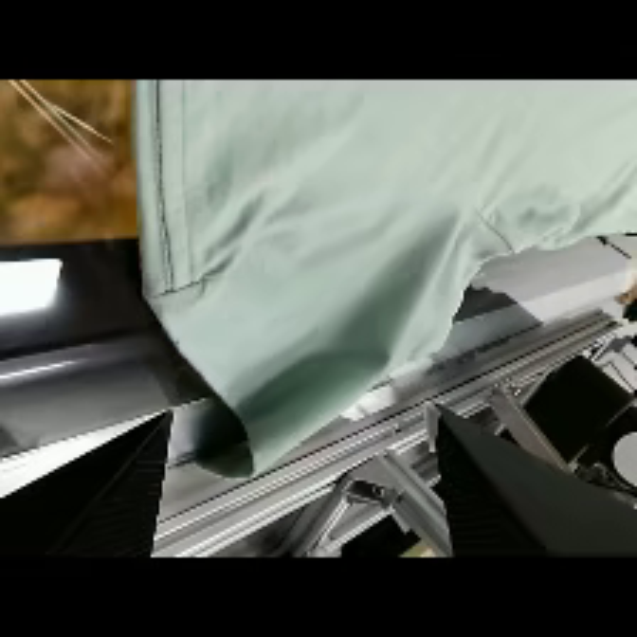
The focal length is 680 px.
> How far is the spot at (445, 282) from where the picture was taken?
Depth: 35.7cm.
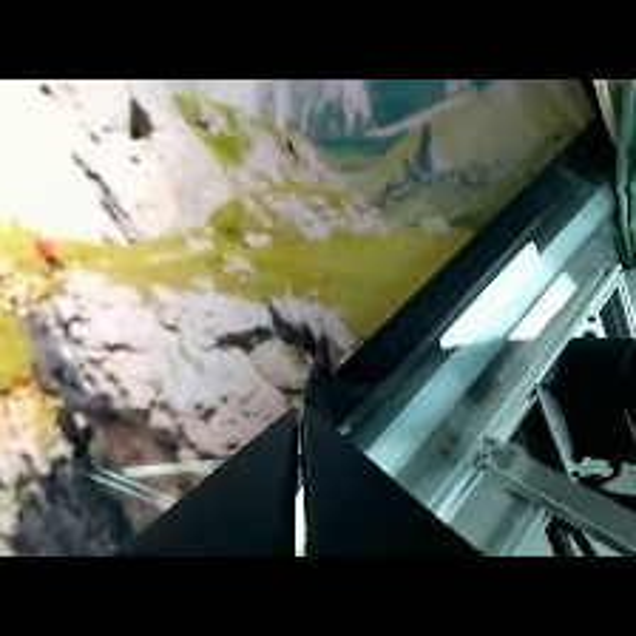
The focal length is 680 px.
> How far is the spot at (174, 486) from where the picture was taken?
Depth: 45.4cm.
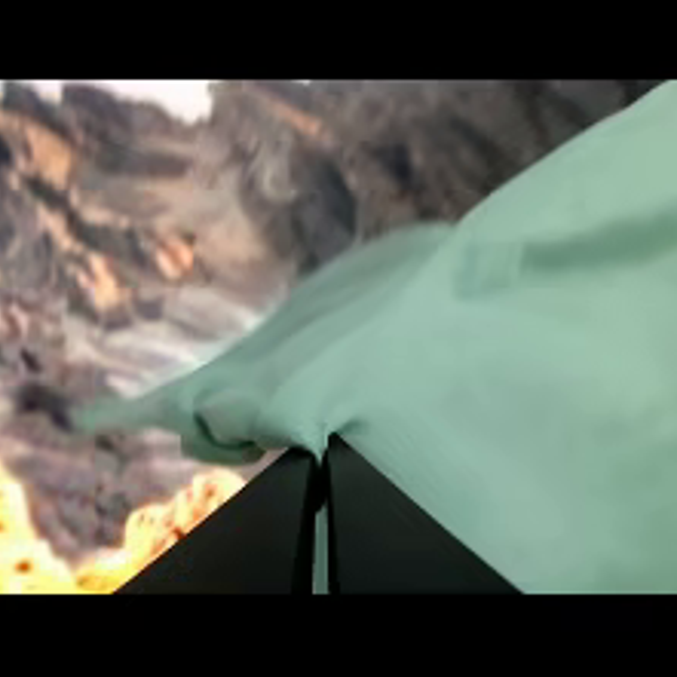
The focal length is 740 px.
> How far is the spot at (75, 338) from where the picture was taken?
Depth: 54.8cm.
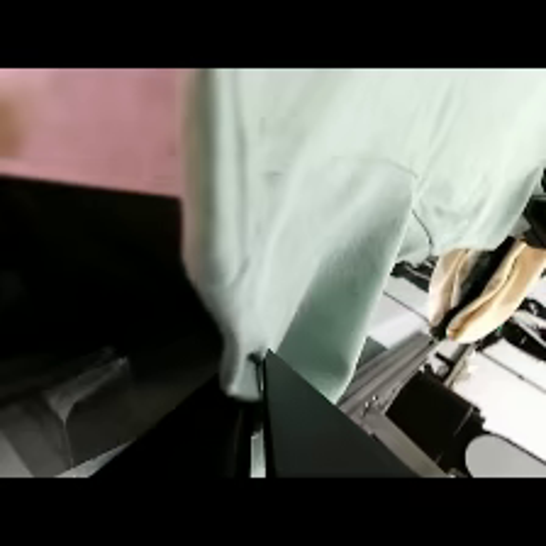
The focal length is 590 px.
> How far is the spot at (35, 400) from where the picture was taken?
Depth: 14.1cm.
